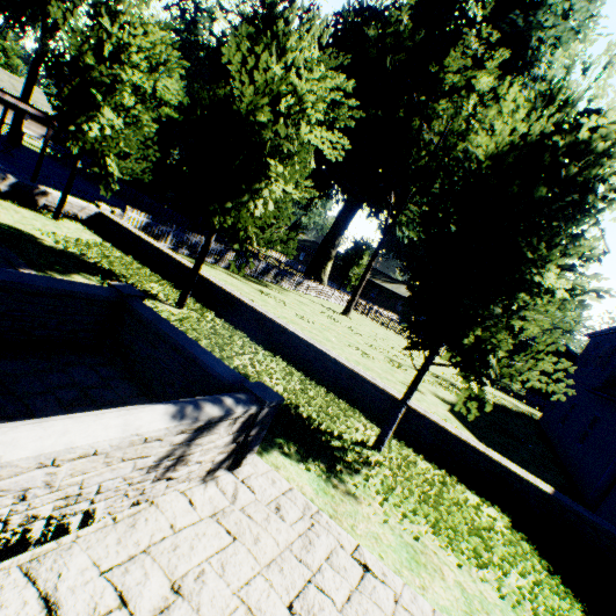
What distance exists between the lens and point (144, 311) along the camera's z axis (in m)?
5.82

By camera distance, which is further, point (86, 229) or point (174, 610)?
point (86, 229)

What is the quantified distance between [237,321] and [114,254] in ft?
16.5

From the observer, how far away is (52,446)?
2475mm

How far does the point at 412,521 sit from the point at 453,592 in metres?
1.10

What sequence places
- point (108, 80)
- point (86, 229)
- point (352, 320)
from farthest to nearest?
point (352, 320) > point (86, 229) > point (108, 80)

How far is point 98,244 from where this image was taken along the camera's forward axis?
43.3 feet

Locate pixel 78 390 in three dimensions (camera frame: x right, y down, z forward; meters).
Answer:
(-2.97, 1.09, 4.84)

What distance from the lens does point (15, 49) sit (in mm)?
65017

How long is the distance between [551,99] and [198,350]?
22.8 feet

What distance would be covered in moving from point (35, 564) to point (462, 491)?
7.19m

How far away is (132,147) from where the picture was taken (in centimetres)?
1409

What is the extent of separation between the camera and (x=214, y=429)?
3.98 metres

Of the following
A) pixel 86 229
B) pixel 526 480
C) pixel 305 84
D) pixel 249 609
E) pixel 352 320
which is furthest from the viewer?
pixel 352 320

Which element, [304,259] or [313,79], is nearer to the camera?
[313,79]

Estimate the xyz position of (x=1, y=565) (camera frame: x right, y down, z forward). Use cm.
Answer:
(-213, 180, 254)

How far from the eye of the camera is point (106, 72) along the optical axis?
11.5 m

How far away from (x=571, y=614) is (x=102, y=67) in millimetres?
16301

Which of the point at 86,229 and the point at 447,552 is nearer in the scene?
the point at 447,552

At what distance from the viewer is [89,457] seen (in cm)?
277

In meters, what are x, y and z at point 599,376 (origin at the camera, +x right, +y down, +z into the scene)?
(14.47, 3.45, 17.82)

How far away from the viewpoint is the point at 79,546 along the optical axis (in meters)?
2.89

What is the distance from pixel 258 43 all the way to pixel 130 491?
33.9 ft
